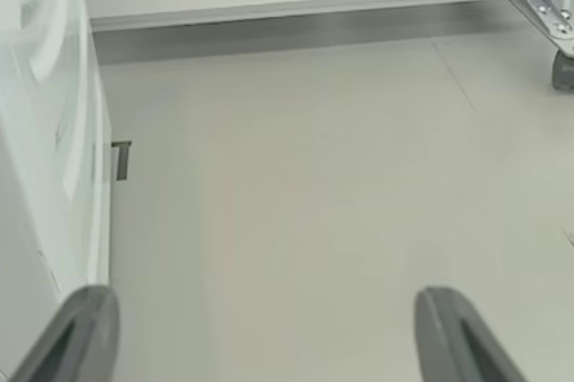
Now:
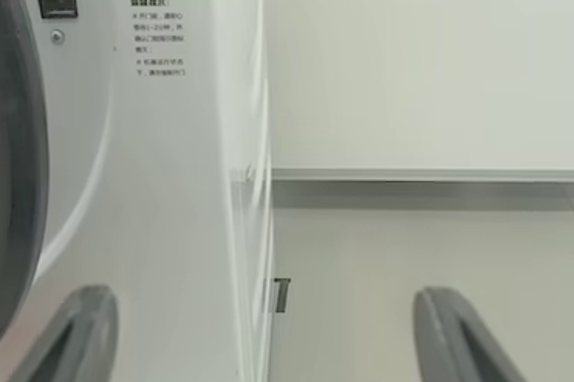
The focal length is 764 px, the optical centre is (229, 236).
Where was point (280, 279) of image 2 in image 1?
[119, 143]
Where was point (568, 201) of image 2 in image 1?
[423, 27]
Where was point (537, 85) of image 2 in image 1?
out of view
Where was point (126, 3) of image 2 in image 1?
out of view
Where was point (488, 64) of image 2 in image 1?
out of view
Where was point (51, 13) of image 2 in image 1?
out of view
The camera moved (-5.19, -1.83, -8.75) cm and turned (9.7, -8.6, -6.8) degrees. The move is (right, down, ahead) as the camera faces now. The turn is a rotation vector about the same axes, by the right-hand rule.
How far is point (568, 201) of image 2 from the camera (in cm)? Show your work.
Same point in image 1: (423, 27)
Lens distortion: small
Corrected for the turn = (423, 27) rotated by (-9.7, 8.6, 6.8) degrees = (560, 185)
Disparity in y = 185 - 201 = -16 px
Pixels from centre = 185 - 236 = -51 px
Depth = (focal length * move down - pixels from centre * move ahead) / disparity = (764 * (-1.83) - (-51) * (-8.75)) / (-16) = (-1398.12 - 446.25) / (-16) = -1844.37 / (-16) = 115.3 cm
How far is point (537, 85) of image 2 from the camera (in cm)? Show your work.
Same point in image 1: out of view, so can't triangulate
Estimated depth ≈ 101.0 cm
